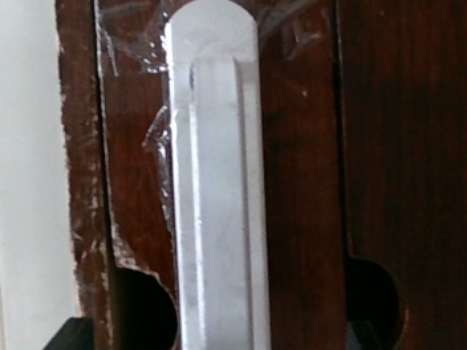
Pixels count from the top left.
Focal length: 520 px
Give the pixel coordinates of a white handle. [218, 243]
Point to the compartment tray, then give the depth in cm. No compartment tray in view, so I can't say.
